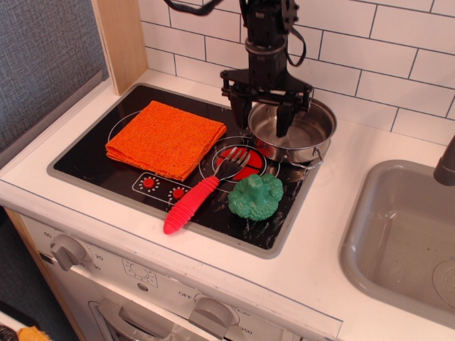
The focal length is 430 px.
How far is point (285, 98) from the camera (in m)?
0.462
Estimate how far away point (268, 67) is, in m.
0.438
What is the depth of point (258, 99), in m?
0.480
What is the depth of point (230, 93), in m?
0.478
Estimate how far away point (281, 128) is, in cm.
48.4
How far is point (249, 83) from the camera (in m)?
0.461
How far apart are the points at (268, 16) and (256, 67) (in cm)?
5.8
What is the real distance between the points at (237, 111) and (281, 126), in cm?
5.3
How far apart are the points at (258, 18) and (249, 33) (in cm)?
2.0
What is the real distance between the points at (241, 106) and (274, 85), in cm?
4.9
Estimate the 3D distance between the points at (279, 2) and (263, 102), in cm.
10.8
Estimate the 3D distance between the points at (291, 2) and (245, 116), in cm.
14.6
